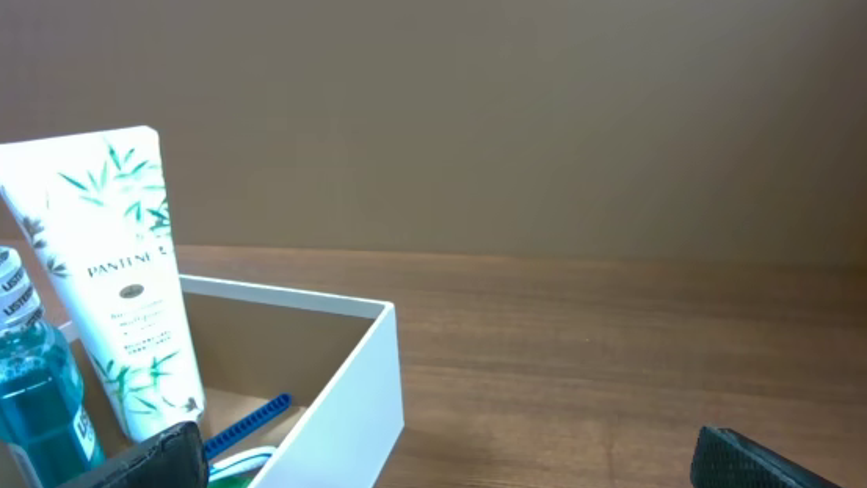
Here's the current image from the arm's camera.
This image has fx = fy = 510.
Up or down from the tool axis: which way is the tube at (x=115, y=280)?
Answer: down
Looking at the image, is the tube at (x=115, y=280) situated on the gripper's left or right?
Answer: left
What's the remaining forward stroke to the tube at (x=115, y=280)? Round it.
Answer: 7 inches
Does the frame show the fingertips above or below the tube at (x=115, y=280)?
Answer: below
